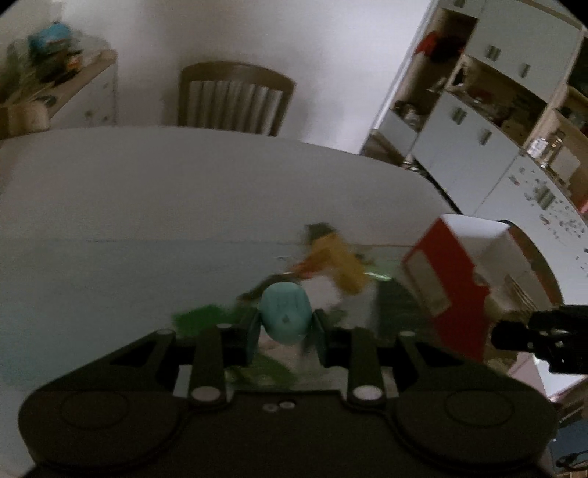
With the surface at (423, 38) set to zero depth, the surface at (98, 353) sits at -1781 mm.
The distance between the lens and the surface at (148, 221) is 310 mm.
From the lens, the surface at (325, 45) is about 912 mm away.
